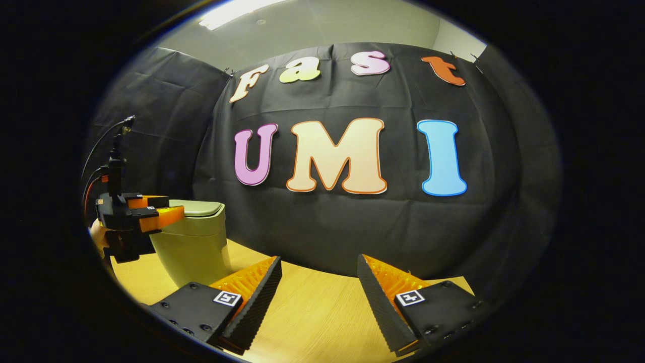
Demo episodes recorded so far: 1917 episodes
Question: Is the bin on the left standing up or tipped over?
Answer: Standing upright

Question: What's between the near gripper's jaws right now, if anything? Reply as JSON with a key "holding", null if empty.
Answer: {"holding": null}

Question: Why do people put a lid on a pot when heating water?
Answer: A lid keeps the heat in, so the water boils faster.

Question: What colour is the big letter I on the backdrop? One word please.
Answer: Blue

Question: Which one's nearer, point 413,261 or the wood-grain desk seen at 312,322? Tell me briefly.
Answer: The wood-grain desk seen at 312,322 is the nearer one.

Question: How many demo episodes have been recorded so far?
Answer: 1917 episodes have been recorded so far.

Question: Let me know the depth of point 398,241. Tell me briefly.
Answer: Looks like 47.5 cm.

